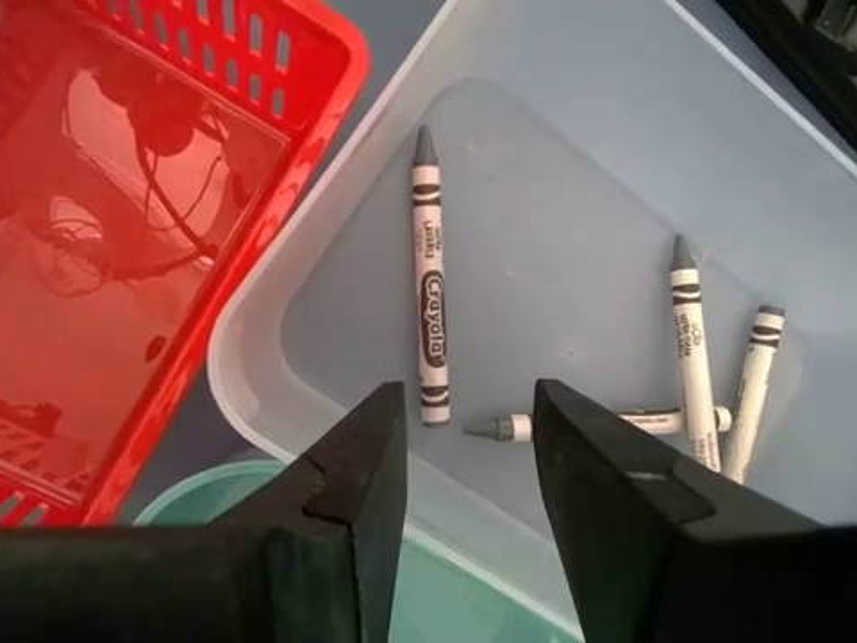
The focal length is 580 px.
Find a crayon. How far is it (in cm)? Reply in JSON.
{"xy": [425, 163], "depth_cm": 17.2}
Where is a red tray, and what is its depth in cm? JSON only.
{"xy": [88, 140], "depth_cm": 16.1}
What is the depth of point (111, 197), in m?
0.16
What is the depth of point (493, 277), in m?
0.18
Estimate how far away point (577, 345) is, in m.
0.19
